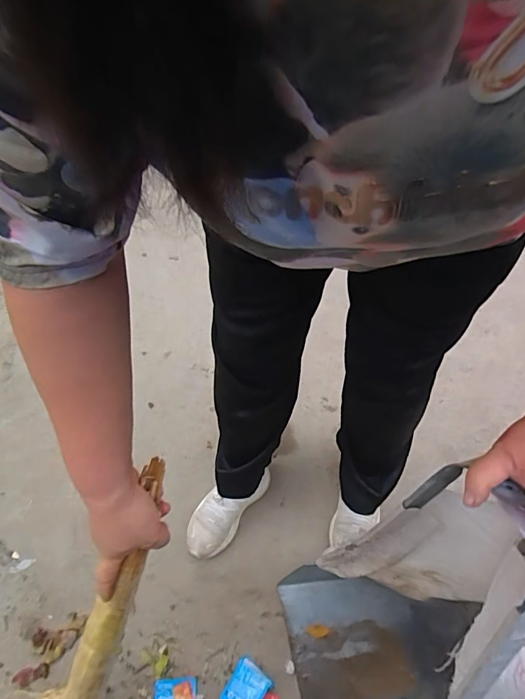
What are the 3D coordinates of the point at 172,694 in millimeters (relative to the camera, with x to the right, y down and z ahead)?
(-155, 595, 724)

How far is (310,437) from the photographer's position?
1.155 meters

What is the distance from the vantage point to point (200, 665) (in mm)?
758

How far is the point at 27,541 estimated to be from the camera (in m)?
0.847

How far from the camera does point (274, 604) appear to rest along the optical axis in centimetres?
84.7

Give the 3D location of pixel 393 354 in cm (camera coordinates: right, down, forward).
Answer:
(19.8, 0.9, 67.2)

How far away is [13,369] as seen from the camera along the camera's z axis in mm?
1227

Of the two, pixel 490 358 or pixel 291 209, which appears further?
pixel 490 358

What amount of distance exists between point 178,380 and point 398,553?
30.83 inches

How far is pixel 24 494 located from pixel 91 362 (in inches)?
29.86

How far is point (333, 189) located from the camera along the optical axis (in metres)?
0.219

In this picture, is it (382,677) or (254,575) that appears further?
(254,575)

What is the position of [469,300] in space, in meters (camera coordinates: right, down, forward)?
(0.274, -0.064, 0.594)

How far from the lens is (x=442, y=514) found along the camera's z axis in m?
0.525

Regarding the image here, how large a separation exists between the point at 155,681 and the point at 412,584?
0.478 metres

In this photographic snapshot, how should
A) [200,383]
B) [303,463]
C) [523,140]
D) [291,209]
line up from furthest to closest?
[200,383], [303,463], [291,209], [523,140]

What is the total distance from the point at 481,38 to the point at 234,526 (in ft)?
3.022

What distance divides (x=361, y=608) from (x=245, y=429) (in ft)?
1.423

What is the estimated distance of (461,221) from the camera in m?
0.233

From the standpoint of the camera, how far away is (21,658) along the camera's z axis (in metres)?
0.762

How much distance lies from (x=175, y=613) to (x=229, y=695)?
167 millimetres

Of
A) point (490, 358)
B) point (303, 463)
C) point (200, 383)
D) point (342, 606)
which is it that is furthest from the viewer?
point (490, 358)

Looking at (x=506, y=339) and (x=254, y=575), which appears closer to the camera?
(x=254, y=575)
